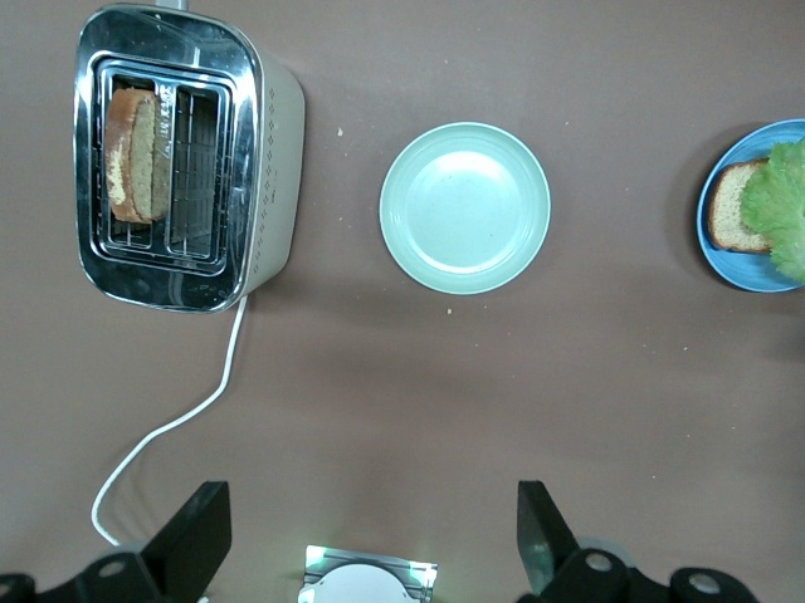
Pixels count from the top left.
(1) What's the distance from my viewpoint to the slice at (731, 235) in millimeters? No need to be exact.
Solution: 574
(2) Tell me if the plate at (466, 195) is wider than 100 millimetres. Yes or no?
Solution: Yes
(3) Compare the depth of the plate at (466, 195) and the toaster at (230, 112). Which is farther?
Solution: plate
